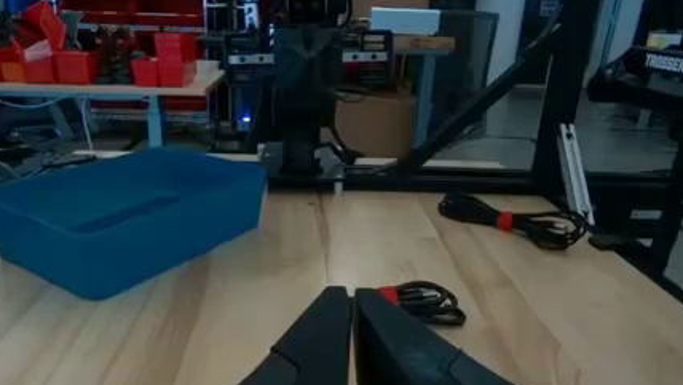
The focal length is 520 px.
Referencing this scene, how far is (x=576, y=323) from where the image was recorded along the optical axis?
45.4 cm

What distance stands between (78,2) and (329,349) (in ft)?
15.566

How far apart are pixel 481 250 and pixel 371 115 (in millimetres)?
1751

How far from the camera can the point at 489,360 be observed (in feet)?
1.303

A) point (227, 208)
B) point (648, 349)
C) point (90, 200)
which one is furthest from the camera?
point (90, 200)

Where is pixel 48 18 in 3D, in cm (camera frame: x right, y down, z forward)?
(-130.7, -77.5, 226.9)

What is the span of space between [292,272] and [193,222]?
113mm

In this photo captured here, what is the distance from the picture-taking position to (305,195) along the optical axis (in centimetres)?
74.0

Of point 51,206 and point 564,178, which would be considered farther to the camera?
point 564,178

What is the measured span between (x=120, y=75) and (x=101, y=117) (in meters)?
2.768

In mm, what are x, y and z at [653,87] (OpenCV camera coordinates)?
(503, -169, 873)

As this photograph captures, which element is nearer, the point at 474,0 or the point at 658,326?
the point at 658,326

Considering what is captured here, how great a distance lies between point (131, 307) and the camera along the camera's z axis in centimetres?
43.4

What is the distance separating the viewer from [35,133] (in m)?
3.440

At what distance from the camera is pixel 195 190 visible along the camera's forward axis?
0.680m

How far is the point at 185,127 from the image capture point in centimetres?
489.0

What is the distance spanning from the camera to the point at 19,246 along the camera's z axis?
1.551ft

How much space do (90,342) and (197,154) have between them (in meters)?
0.330

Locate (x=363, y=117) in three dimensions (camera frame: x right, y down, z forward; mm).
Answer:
(89, -323, 2285)

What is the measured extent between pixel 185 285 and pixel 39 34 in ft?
7.572

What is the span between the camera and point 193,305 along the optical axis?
443mm

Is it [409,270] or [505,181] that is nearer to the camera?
[409,270]

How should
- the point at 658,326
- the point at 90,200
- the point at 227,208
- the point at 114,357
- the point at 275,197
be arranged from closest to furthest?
1. the point at 114,357
2. the point at 658,326
3. the point at 227,208
4. the point at 90,200
5. the point at 275,197
